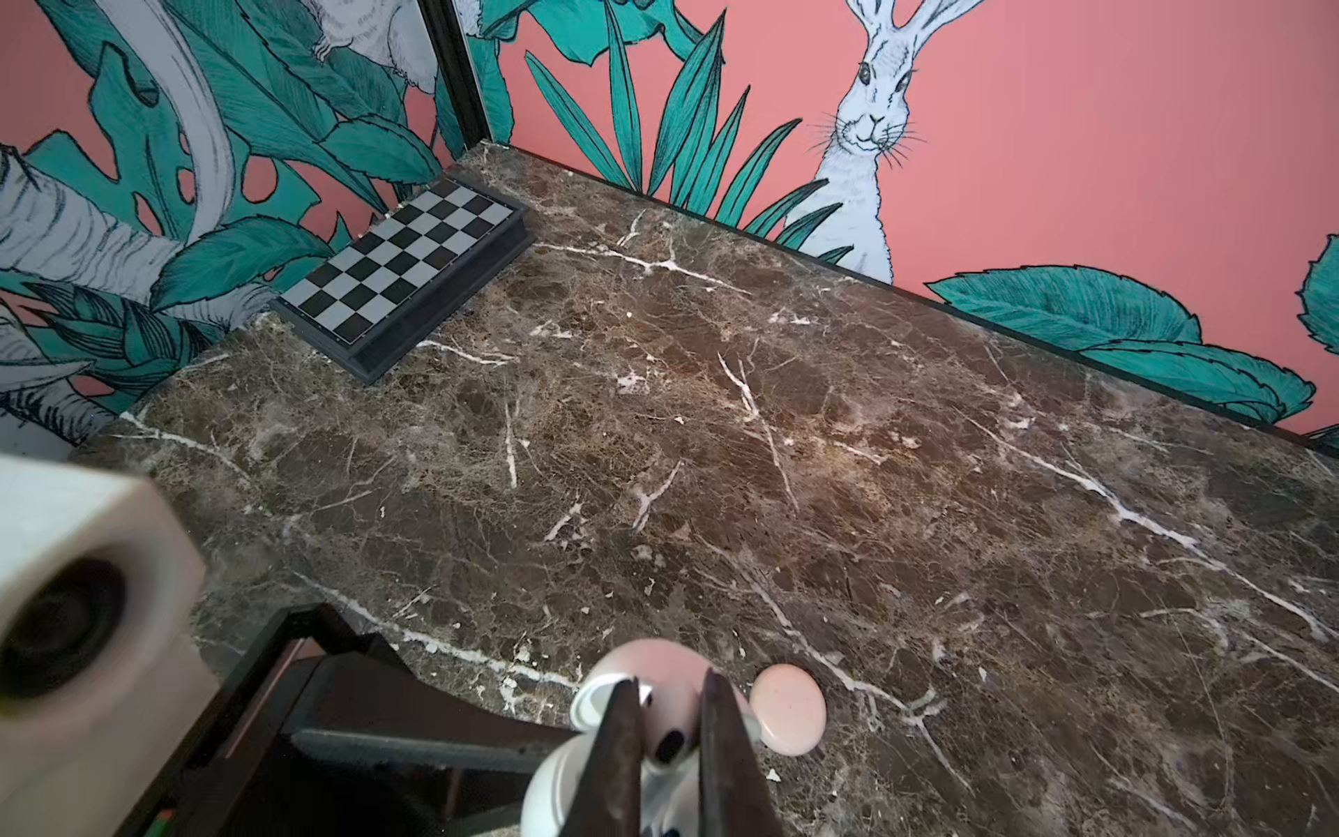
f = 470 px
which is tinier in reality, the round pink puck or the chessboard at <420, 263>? round pink puck
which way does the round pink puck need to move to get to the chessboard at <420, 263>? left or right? left
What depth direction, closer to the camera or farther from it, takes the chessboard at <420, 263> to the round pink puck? closer
